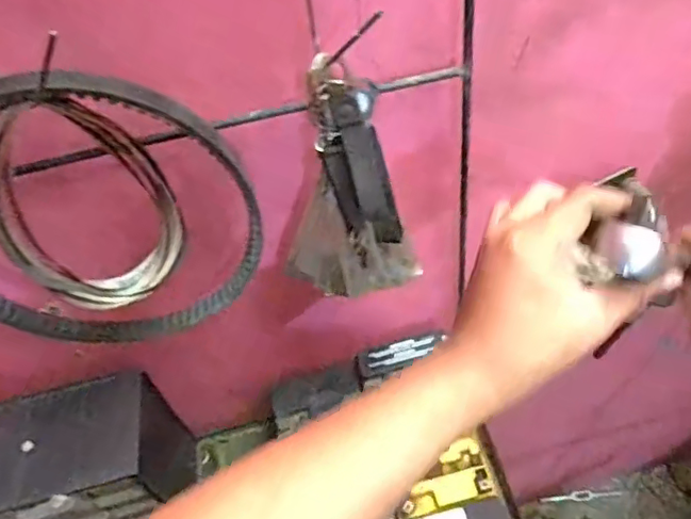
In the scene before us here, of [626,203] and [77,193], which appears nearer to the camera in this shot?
[626,203]

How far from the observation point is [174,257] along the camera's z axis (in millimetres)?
492

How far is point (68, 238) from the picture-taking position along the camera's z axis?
1.783ft

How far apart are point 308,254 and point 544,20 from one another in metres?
0.283

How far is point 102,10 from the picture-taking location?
431 millimetres

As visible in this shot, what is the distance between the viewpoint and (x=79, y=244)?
0.557 m

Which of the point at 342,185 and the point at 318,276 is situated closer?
the point at 342,185

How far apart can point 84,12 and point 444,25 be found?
0.878 feet

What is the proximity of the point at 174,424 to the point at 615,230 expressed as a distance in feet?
1.780

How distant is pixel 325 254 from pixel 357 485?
24.6 centimetres

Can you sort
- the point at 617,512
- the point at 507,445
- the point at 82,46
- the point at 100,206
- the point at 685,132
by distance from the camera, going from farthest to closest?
the point at 617,512, the point at 507,445, the point at 685,132, the point at 100,206, the point at 82,46

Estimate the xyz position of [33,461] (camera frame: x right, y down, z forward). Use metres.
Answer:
(-0.310, 0.200, 0.624)

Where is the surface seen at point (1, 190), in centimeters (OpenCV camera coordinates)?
(-22.7, -4.7, 40.5)

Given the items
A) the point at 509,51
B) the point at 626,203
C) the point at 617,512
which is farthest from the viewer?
the point at 617,512

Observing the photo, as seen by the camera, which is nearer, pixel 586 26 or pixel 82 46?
pixel 82 46

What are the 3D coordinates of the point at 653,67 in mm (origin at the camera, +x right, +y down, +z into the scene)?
(291, -181, 546)

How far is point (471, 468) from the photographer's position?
0.689 meters

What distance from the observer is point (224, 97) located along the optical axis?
0.516 meters

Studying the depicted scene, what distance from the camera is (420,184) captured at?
2.003ft

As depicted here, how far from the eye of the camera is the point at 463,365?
321 millimetres

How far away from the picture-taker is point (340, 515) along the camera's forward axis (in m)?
0.310

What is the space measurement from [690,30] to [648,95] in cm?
6.9

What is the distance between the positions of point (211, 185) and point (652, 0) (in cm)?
42.3
